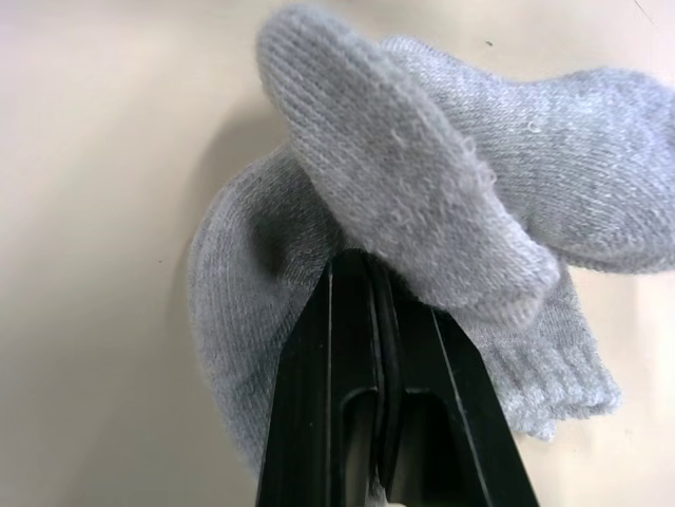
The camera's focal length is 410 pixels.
What is the distance between the camera and the surface at <391, 413>? In cm, please. Answer in JSON.
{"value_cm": 5.9}
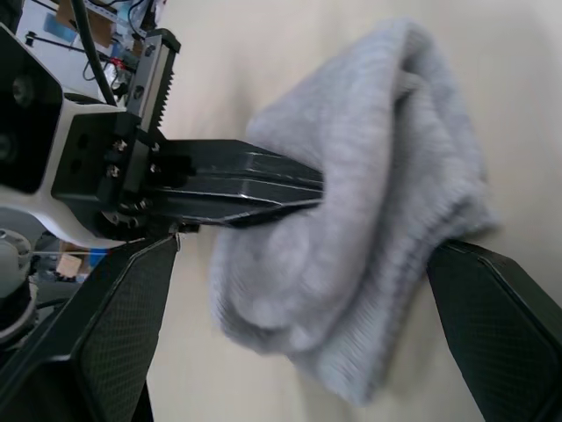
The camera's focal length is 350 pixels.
What is the distance between the camera and the surface at <294, 212>? In cm, please. Answer in JSON.
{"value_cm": 11.2}
